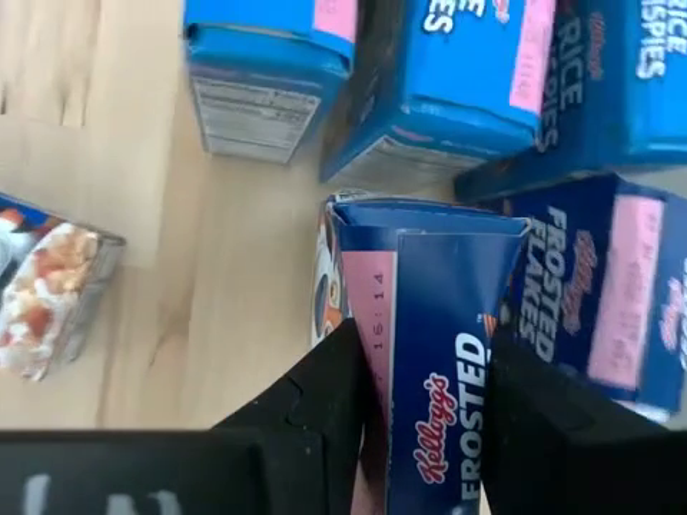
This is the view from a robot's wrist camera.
Let me know the depth of point 43,146. A rough figure will do. Say it as you would aloud. Twenty-five centimetres
Which is farther out, point 185,192 or point 515,399? Point 185,192
Which is nearer in depth, point 639,50 or point 558,395? Point 558,395
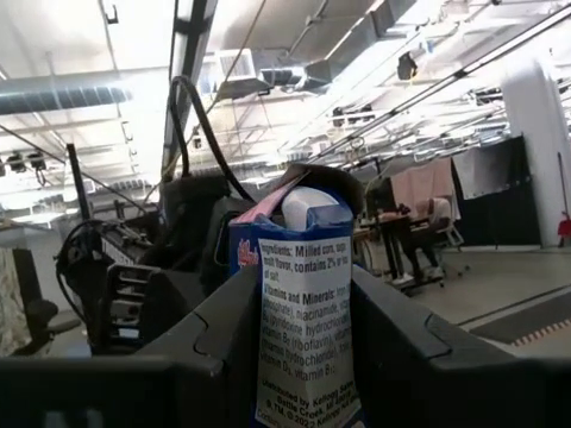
Let me know the depth of point 350,212. A rough figure will do. Say it as you would aloud. Ten centimetres
Which is farther out, point 237,237 or point 306,133? Point 306,133
